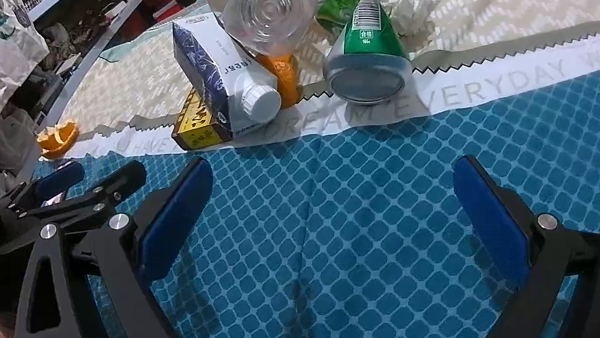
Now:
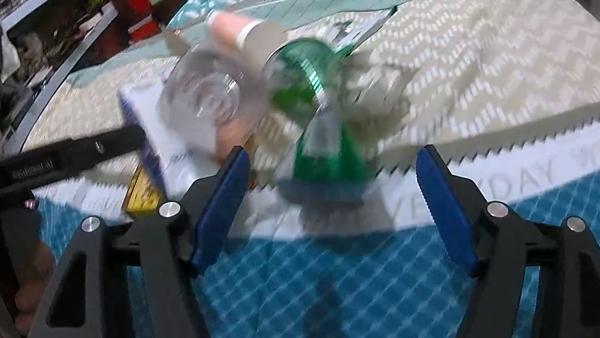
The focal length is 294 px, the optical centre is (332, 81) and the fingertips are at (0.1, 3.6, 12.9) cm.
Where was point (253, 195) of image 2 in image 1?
[301, 105]
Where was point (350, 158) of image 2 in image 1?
[392, 37]
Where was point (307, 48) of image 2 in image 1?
out of view
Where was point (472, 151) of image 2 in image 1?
[491, 55]
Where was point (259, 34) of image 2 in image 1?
out of view
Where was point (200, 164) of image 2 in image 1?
[255, 71]
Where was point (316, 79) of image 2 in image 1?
out of view
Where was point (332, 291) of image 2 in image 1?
[379, 169]
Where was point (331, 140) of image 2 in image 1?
[376, 18]
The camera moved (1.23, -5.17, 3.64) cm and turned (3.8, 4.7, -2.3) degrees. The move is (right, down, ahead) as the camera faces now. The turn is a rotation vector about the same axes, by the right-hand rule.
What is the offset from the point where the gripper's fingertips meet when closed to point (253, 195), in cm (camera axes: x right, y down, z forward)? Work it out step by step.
Match in image 1: (301, 105)
Lens distortion: too large to triangulate
Estimated depth ≈ 20.7 cm
Right of the camera ≈ -6.0 cm
Down from the camera ≈ 8.7 cm
Offset = (right, down, depth) - fingertips = (-6.0, 8.7, 20.7) - (0.1, 3.6, 12.9) = (-6.1, 5.1, 7.8) cm
Between the fingers? no
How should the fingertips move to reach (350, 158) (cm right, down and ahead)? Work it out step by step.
Match in image 1: (392, 37)
Lens distortion: small
Corrected for the turn = (392, 37) rotated by (-3.8, -4.7, 2.3) degrees = (368, 59)
Shift in y = 59 - 158 = -99 px
Pixels from centre = 59 - 81 = -22 px
Depth = (focal length · move down - pixels from centre · move ahead) / shift = (294 · (-5.17) - (-22) · 3.64) / (-99) = (-1519.98 - (-80.08)) / (-99) = -1439.9 / (-99) = 14.5 cm
Right of the camera = (x - centre x) · depth / focal length = (350 - 332) · 14.5 / 294 = 0.9 cm
Down from the camera = (y - centre y) · depth / focal length = (158 - 81) · 14.5 / 294 = 3.8 cm
Offset = (right, down, depth) - fingertips = (0.9, 3.8, 14.5) - (0.1, 3.6, 12.9) = (0.8, 0.2, 1.6) cm
Between the fingers? maybe
